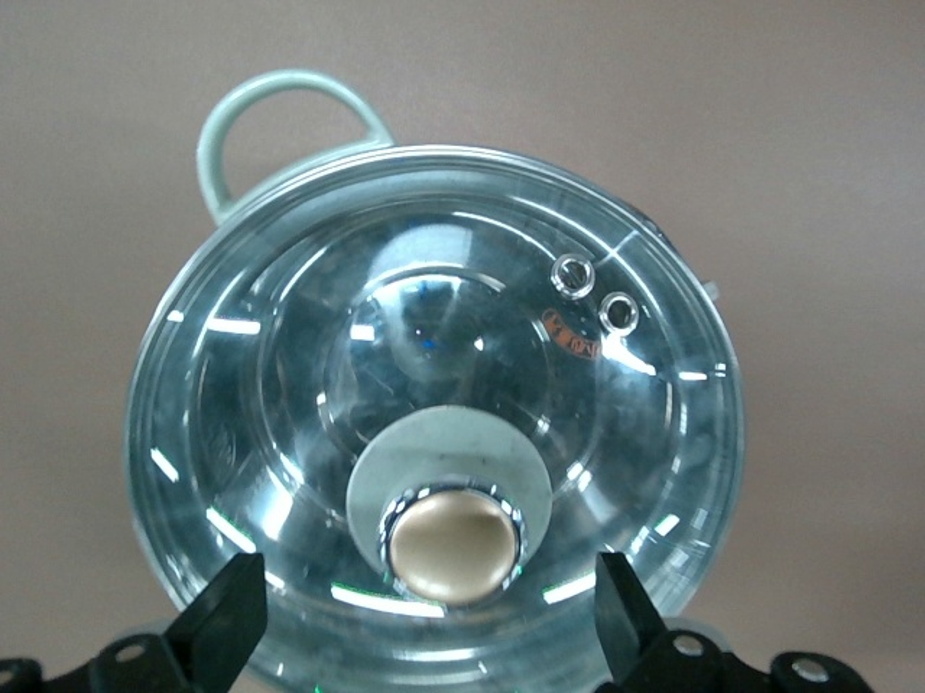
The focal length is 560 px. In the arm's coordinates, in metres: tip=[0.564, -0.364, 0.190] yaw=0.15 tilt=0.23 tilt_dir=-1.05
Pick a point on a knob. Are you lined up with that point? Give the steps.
Knob: pixel (450, 543)
Where the gripper would land: (431, 558)
Offset right in the image ≈ 0.006 m
Offset up in the image ≈ 0.004 m
Image right, in the arm's axes = (cos(yaw), sin(yaw)) = (cos(0.15), sin(0.15)) = (0.989, 0.149)
Image up, in the arm's axes = (-sin(yaw), cos(yaw)) = (-0.149, 0.989)
Move = offset right · image right + offset up · image up = 0.006 · (0.989, 0.149) + 0.004 · (-0.149, 0.989) = (0.005, 0.005) m
New position = tip + move = (0.564, -0.364) + (0.005, 0.005) = (0.569, -0.359) m
Distance to move = √(0.005² + 0.005²) = 0.007 m
Lined up (within 0.02 m)? 0.007 < 0.02, so yes
